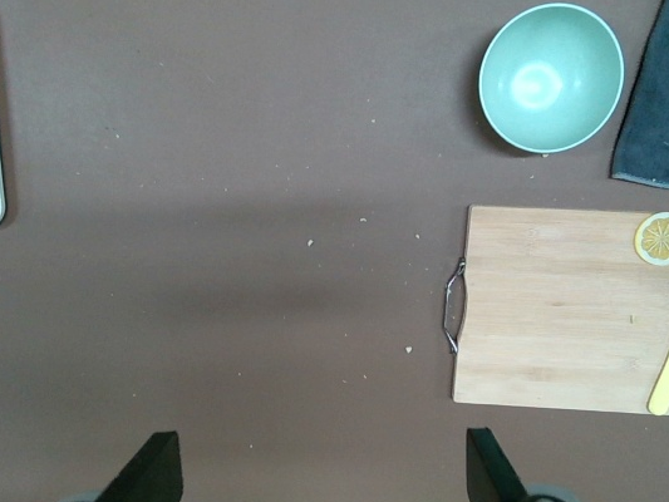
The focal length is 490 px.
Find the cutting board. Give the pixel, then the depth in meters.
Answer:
[567, 315], 0.529 meters

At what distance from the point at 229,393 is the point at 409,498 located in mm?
268

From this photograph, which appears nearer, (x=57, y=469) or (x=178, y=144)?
(x=178, y=144)

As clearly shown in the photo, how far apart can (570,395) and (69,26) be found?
0.694m

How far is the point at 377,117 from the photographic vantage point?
51.8 centimetres

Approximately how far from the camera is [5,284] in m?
0.611

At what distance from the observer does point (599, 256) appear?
51.1 cm

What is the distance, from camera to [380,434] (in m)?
0.597

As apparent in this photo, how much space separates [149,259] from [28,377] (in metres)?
0.241

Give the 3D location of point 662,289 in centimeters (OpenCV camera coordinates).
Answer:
(35.8, 4.2, 51.0)

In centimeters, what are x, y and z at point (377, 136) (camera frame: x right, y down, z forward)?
(4.6, -12.3, 52.2)

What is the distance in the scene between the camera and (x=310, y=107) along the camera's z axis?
52.4cm

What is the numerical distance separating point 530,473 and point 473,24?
52.5 centimetres

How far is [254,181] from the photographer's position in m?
0.548

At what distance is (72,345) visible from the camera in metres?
0.620

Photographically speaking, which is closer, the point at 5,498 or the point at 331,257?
the point at 331,257

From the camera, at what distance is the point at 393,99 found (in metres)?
0.512

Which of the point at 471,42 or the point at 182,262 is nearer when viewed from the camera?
the point at 471,42

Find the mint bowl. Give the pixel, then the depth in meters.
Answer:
(552, 78), 0.479 meters
